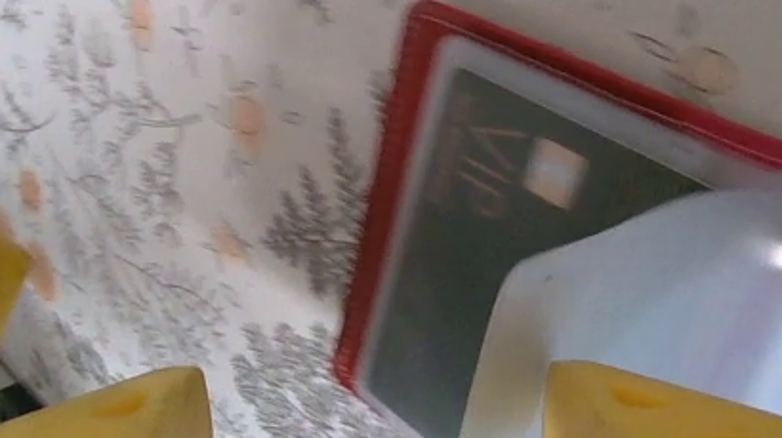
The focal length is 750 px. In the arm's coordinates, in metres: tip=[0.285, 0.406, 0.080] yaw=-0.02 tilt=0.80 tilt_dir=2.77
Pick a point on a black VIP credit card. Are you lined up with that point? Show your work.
Black VIP credit card: pixel (521, 181)
Spot straight below the gripper: (582, 273)
Offset right in the picture ≈ -0.014 m
Offset up in the picture ≈ 0.014 m
Picture right, in the arm's axes = (cos(yaw), sin(yaw)) = (cos(-0.02), sin(-0.02)) = (1.000, -0.020)
Picture up, in the arm's axes = (-sin(yaw), cos(yaw)) = (0.020, 1.000)
Move = offset right * picture right + offset up * picture up = -0.014 * (1.000, -0.020) + 0.014 * (0.020, 1.000) = (-0.014, 0.014) m
New position = tip + move = (0.285, 0.406) + (-0.014, 0.014) = (0.271, 0.420) m
Length of the move = sqrt((-0.014)^2 + 0.014^2) = 0.01980 m
Lined up (within 0.02 m)? 0.01980 < 0.02, so yes
